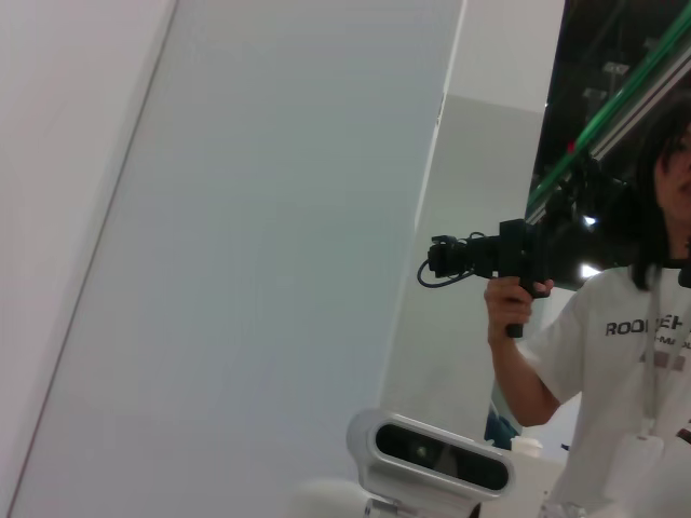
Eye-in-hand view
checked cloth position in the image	Checked cloth not visible
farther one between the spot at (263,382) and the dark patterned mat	Dark patterned mat not visible
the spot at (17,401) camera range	26.6 inches
